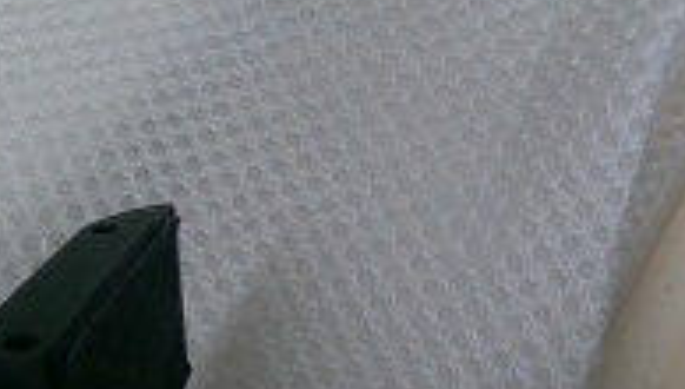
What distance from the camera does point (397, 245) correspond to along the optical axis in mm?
134

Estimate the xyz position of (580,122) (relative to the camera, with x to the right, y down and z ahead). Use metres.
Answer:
(0.043, -0.013, 0.136)

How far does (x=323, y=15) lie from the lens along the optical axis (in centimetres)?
14.8

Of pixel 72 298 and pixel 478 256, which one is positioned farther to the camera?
pixel 478 256

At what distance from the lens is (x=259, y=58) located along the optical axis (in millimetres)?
147

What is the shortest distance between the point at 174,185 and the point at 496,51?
0.209ft

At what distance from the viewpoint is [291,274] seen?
13.5cm

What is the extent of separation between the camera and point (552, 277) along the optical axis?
12.8 centimetres

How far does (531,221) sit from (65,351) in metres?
0.084

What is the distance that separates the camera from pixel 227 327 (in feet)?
0.435

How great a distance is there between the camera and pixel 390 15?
147 millimetres

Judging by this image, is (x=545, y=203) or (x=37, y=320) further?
(x=545, y=203)

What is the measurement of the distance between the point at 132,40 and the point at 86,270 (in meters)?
0.076

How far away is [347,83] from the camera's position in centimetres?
14.4

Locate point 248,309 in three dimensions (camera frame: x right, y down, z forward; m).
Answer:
(-0.016, 0.020, 0.134)

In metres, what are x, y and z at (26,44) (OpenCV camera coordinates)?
(-0.059, -0.028, 0.149)

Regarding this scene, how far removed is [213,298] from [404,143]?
4.4cm

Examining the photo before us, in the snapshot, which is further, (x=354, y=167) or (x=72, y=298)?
(x=354, y=167)

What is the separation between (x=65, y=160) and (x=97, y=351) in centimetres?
7.4

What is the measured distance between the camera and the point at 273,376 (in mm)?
130

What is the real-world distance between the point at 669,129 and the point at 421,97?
4.5cm
